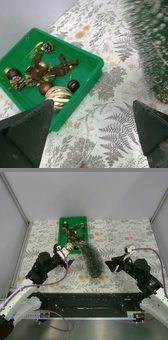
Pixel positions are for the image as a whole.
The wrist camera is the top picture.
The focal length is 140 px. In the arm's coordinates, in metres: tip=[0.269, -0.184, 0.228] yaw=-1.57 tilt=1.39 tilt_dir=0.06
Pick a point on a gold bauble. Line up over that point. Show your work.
Gold bauble: pixel (58, 96)
Where the gripper would land: (119, 135)
Offset right in the picture ~ -0.138 m
Offset up in the picture ~ 0.088 m
Picture right, in the arm's axes = (cos(yaw), sin(yaw)) = (cos(-1.57), sin(-1.57)) = (0.001, -1.000)
Picture up, in the arm's axes = (-sin(yaw), cos(yaw)) = (1.000, 0.001)
Move = offset right * picture right + offset up * picture up = -0.138 * (0.001, -1.000) + 0.088 * (1.000, 0.001) = (0.088, 0.138) m
Goal = tip + move = (0.269, -0.184) + (0.088, 0.138) = (0.357, -0.046) m
Distance to move = sqrt(0.088**2 + 0.138**2) = 0.164 m
Lined up already (within 0.02 m)? 0.164 >= 0.02, so no
